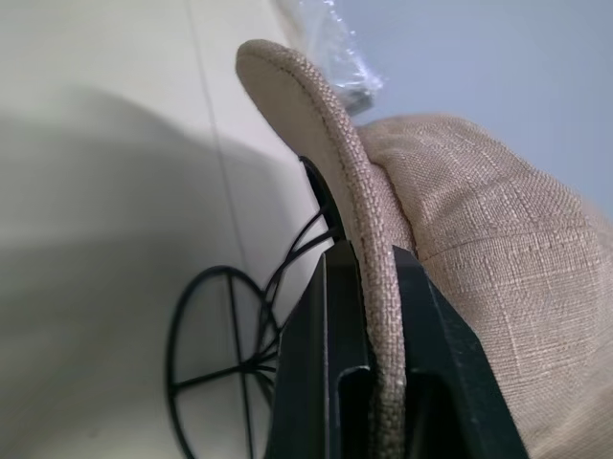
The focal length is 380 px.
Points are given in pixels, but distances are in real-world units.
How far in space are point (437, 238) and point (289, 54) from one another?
2.41 inches

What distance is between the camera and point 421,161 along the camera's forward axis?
0.12 metres

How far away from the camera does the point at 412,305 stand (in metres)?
0.06

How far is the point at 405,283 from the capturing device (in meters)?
0.07

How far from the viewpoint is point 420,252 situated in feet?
0.34

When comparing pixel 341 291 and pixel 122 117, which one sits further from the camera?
pixel 122 117

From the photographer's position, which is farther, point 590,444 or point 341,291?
point 590,444

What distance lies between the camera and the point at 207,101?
1.010ft

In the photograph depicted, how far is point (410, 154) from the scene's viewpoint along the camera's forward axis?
12.9 centimetres

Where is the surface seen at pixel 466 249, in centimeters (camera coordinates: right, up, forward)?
(4.3, -0.5, 9.9)

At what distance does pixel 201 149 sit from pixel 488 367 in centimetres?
25.4

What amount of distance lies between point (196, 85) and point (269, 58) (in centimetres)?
24.5

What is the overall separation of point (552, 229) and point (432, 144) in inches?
1.99

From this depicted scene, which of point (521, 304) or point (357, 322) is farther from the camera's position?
point (521, 304)

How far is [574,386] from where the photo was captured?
10.3cm

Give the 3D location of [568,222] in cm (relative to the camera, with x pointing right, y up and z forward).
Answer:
(7.2, 0.2, 10.1)

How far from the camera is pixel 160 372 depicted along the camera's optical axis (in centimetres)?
16.5
